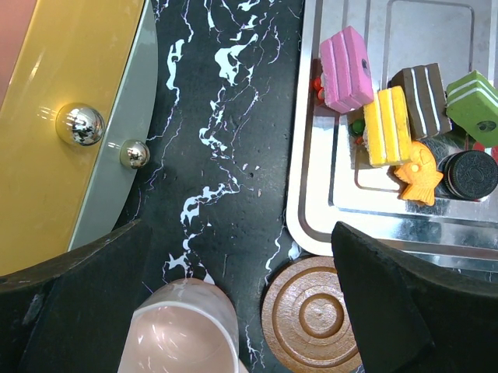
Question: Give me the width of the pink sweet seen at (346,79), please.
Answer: 4.0 centimetres.

